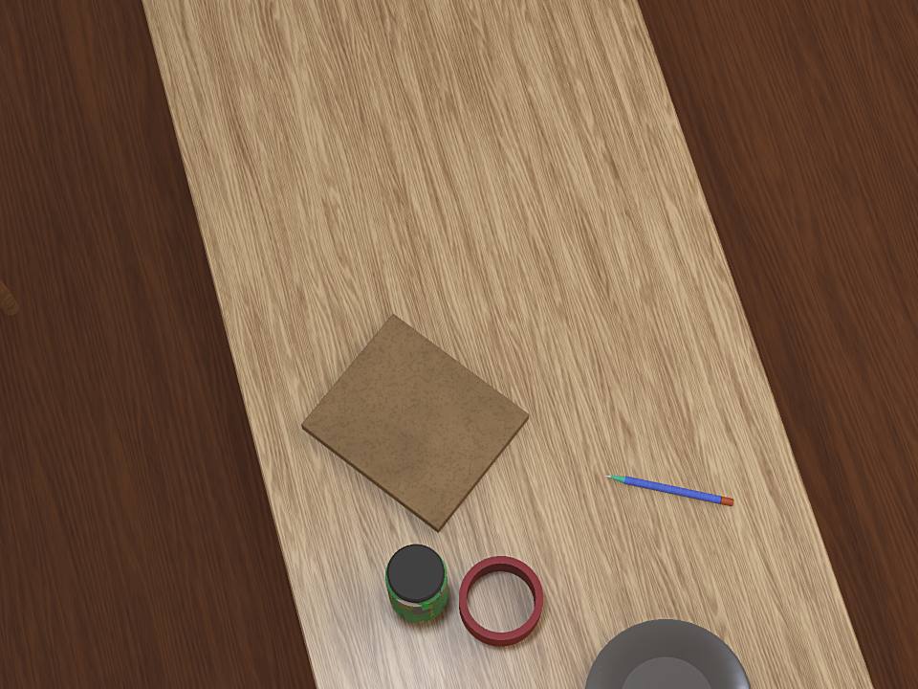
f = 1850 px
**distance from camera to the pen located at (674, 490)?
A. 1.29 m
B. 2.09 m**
B

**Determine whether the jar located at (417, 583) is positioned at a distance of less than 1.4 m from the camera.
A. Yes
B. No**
B

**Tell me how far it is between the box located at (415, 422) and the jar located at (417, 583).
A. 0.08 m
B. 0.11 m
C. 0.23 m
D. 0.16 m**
C

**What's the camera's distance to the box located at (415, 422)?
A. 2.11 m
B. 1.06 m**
A

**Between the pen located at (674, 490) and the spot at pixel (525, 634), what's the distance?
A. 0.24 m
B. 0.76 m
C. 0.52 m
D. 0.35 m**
A

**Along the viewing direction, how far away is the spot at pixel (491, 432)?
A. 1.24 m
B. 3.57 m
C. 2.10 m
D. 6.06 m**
C

